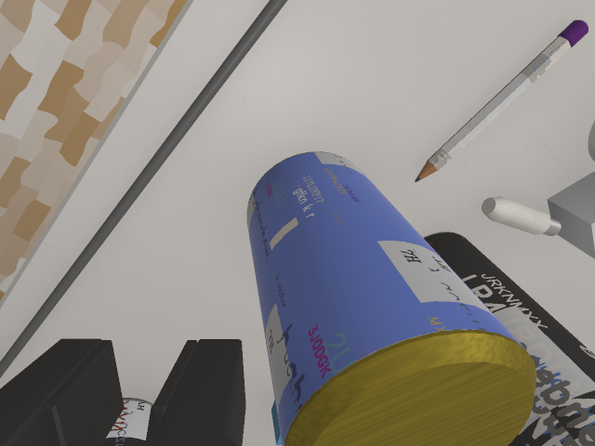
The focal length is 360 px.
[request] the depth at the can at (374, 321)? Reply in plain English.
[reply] From where the picture was taken, the can at (374, 321) is about 80 mm away.
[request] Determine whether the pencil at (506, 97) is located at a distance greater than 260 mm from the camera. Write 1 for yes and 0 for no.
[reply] 0
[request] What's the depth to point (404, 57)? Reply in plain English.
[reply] In this image, the depth of point (404, 57) is roughly 161 mm.
